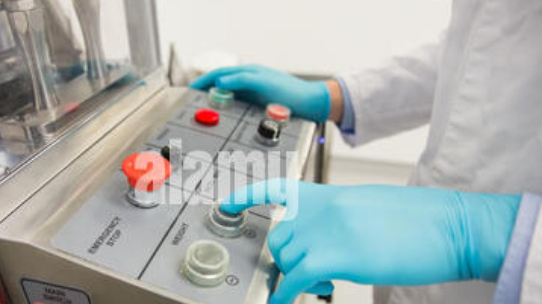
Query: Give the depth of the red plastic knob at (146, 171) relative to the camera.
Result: 37.9 cm.
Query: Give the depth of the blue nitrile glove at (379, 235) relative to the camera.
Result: 37.8 cm.
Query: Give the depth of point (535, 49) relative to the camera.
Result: 41.0 cm.
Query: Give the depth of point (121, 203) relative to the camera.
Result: 39.6 cm.
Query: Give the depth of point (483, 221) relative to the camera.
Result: 37.2 cm.
